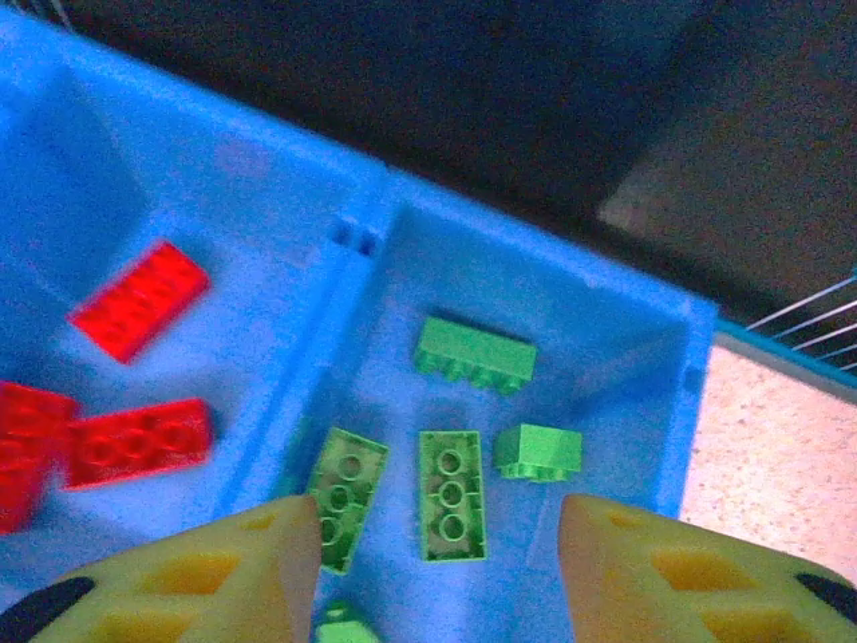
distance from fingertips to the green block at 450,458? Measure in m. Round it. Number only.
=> 0.19
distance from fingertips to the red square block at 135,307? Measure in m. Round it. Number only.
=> 0.24
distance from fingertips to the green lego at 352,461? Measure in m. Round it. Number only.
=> 0.18
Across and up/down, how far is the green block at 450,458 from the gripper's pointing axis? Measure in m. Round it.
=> right: 0.01, down: 0.11
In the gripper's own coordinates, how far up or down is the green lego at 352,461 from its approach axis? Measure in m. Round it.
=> down: 0.11
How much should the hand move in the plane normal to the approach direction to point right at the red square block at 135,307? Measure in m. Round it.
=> left: 0.16, down: 0.04
